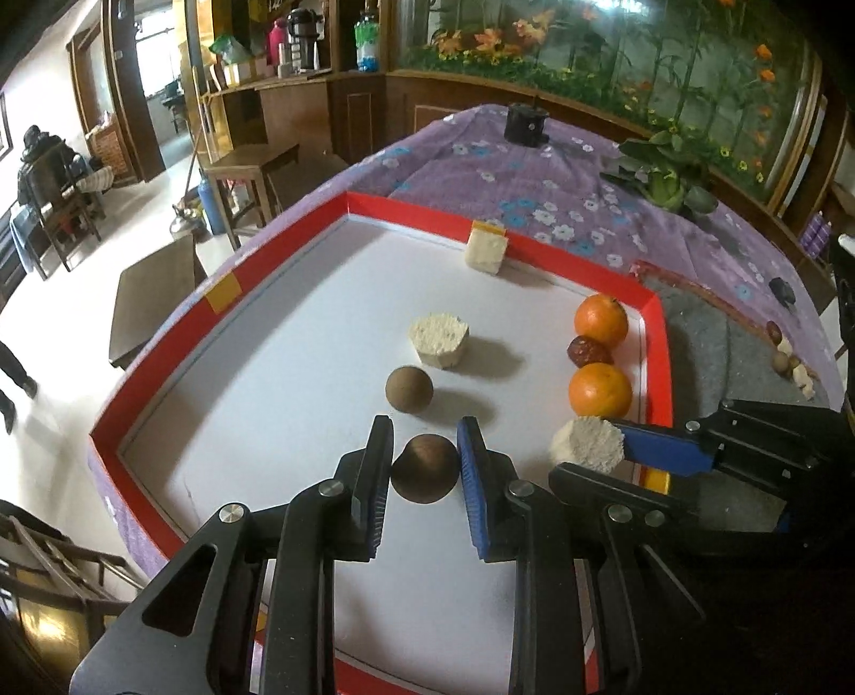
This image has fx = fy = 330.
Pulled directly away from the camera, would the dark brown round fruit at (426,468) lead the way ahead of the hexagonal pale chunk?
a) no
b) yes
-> a)
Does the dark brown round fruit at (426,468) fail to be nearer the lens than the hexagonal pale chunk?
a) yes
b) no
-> b)
